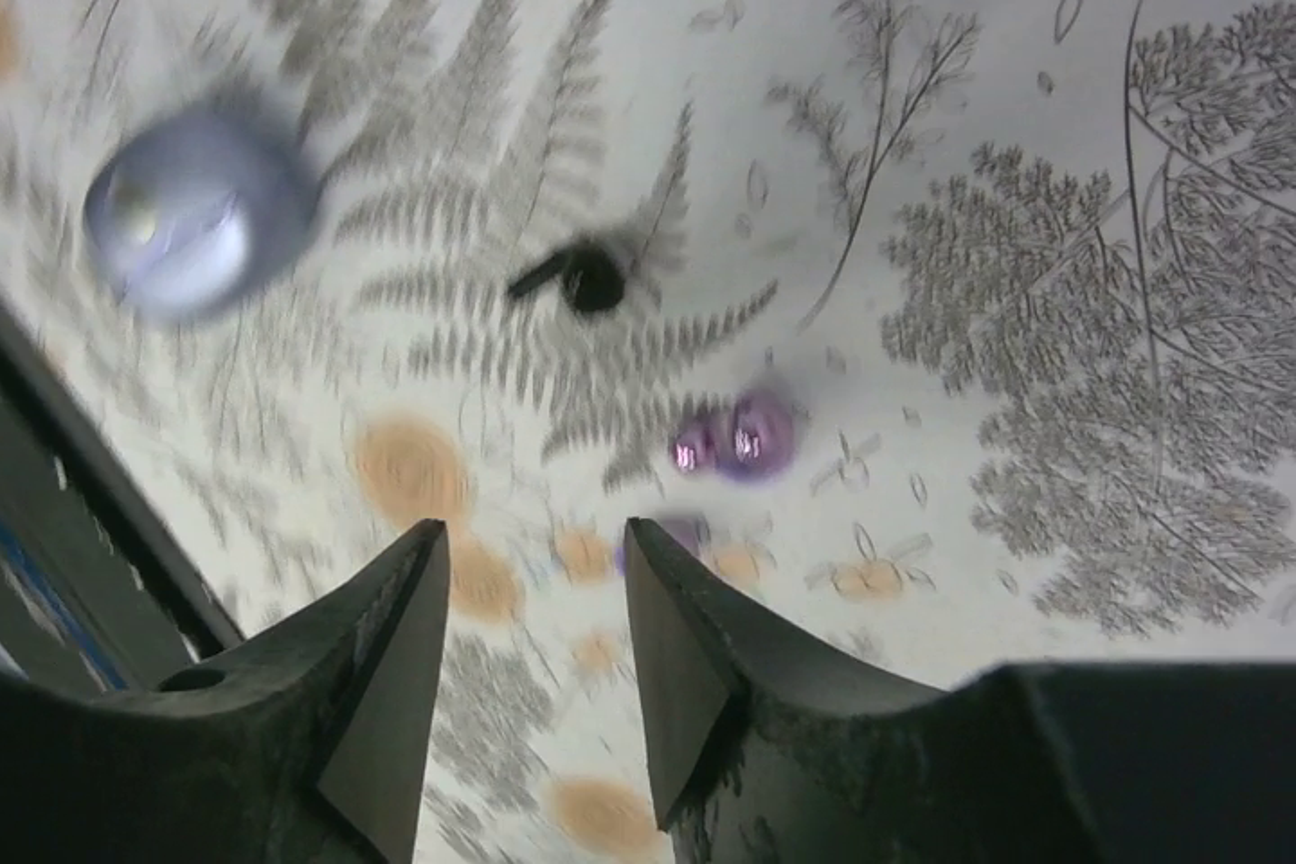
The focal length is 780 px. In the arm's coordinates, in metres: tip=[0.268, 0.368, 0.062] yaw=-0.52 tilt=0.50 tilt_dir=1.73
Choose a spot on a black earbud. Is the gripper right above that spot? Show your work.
Black earbud: at (593, 283)
Where the gripper would land: (617, 403)
Offset right in the picture ≈ -0.006 m
Offset up in the picture ≈ 0.032 m
Picture right, in the arm's axes = (cos(yaw), sin(yaw)) = (cos(-0.52), sin(-0.52)) = (0.868, -0.497)
Picture up, in the arm's axes = (-sin(yaw), cos(yaw)) = (0.497, 0.868)
Move = offset right × picture right + offset up × picture up = -0.006 × (0.868, -0.497) + 0.032 × (0.497, 0.868) = (0.011, 0.031) m
Target = tip + move = (0.268, 0.368) + (0.011, 0.031) = (0.279, 0.399) m
Distance to move = √(0.011² + 0.031²) = 0.033 m
Lined up (within 0.02 m)? 0.033 ≥ 0.02, so no
